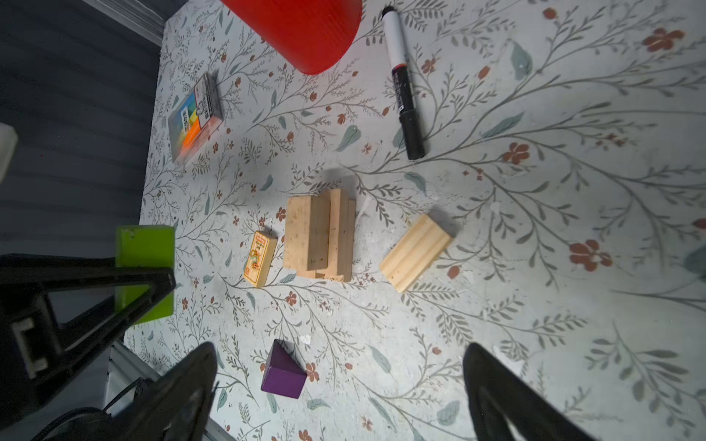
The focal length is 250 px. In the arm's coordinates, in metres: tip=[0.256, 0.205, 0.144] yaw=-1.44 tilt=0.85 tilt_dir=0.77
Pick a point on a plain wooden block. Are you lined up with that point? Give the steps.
Plain wooden block: pixel (425, 241)
Where the gripper would land if lowered vertically: (429, 306)
Error right in the image ~ 0.004 m
Error up in the image ~ 0.049 m
Image right, in the arm's axes = (cos(yaw), sin(yaw)) = (cos(-1.44), sin(-1.44)) = (0.130, -0.991)
Image up, in the arm's axes = (-sin(yaw), cos(yaw)) = (0.991, 0.130)
Move = error right * image right + error up * image up = 0.004 * (0.130, -0.991) + 0.049 * (0.991, 0.130) = (0.049, 0.002) m
Target = tip + move = (0.256, 0.205) + (0.049, 0.002) = (0.305, 0.207) m
Distance to move = sqrt(0.049**2 + 0.002**2) = 0.049 m
Lined up (within 0.02 m)? 0.049 >= 0.02, so no
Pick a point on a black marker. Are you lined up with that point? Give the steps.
Black marker: pixel (391, 19)
Where the gripper would land if lowered vertically: (429, 306)
Error right in the image ~ -0.011 m
Error up in the image ~ 0.245 m
Image right, in the arm's axes = (cos(yaw), sin(yaw)) = (cos(-1.44), sin(-1.44)) = (0.130, -0.991)
Image up, in the arm's axes = (-sin(yaw), cos(yaw)) = (0.991, 0.130)
Move = error right * image right + error up * image up = -0.011 * (0.130, -0.991) + 0.245 * (0.991, 0.130) = (0.241, 0.043) m
Target = tip + move = (0.256, 0.205) + (0.241, 0.043) = (0.497, 0.248) m
Distance to move = sqrt(0.241**2 + 0.043**2) = 0.245 m
Lined up (within 0.02 m)? 0.245 >= 0.02, so no
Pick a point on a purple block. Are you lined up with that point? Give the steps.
Purple block: pixel (285, 377)
Where the gripper would land if lowered vertically: (429, 306)
Error right in the image ~ -0.147 m
Error up in the image ~ -0.076 m
Image right, in the arm's axes = (cos(yaw), sin(yaw)) = (cos(-1.44), sin(-1.44)) = (0.130, -0.991)
Image up, in the arm's axes = (-sin(yaw), cos(yaw)) = (0.991, 0.130)
Move = error right * image right + error up * image up = -0.147 * (0.130, -0.991) + (-0.076) * (0.991, 0.130) = (-0.094, 0.136) m
Target = tip + move = (0.256, 0.205) + (-0.094, 0.136) = (0.162, 0.341) m
Distance to move = sqrt((-0.094)**2 + 0.136**2) = 0.165 m
Lined up (within 0.02 m)? 0.165 >= 0.02, so no
